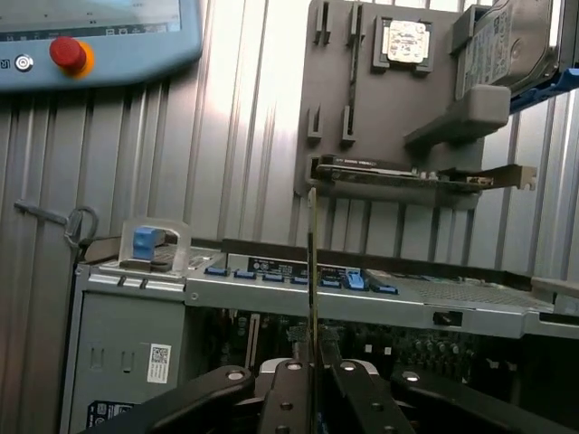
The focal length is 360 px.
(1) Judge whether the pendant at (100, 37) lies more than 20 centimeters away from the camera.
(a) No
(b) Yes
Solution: b
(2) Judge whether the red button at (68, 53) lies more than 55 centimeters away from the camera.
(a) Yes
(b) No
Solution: b
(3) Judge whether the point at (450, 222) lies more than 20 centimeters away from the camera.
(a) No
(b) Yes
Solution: b
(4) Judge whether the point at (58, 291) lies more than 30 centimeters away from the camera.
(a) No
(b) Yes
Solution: b
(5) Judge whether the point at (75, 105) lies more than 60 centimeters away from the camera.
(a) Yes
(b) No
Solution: b
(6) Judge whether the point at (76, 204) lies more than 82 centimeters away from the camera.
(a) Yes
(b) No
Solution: b
